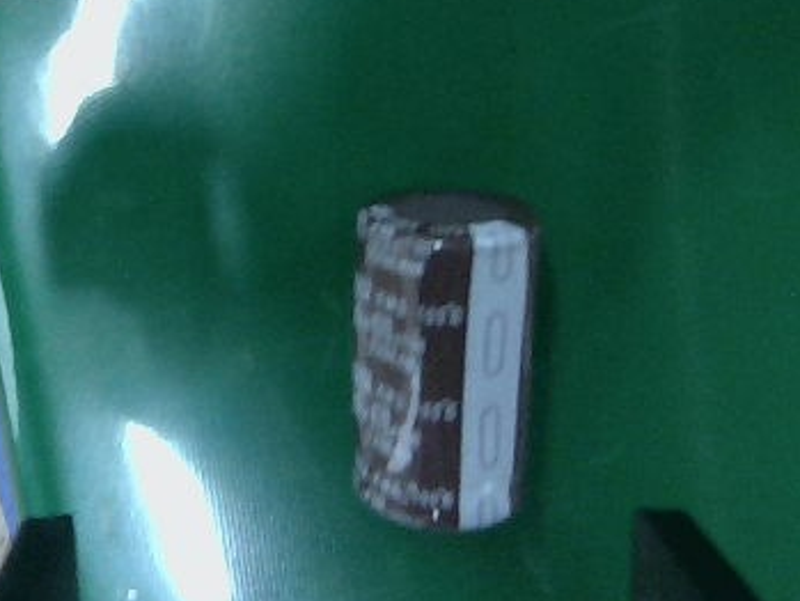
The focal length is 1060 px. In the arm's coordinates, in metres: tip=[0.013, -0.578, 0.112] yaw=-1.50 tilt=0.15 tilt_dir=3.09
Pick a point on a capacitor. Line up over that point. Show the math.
Capacitor: pixel (443, 363)
Spot straight below the gripper: (334, 414)
Gap right in the picture ≈ 0.018 m
Gap up in the picture ≈ 0.017 m
Picture right, in the arm's axes = (cos(yaw), sin(yaw)) = (cos(-1.50), sin(-1.50)) = (0.071, -0.997)
Picture up, in the arm's axes = (-sin(yaw), cos(yaw)) = (0.997, 0.071)
Move = gap right × picture right + gap up × picture up = 0.018 × (0.071, -0.997) + 0.017 × (0.997, 0.071) = (0.018, -0.017) m
New position = tip + move = (0.013, -0.578) + (0.018, -0.017) = (0.031, -0.595) m
Length of the move = √(0.018² + (-0.017)²) = 0.025 m
Lined up before the move (within 0.02 m)? 0.025 ≥ 0.02, so no
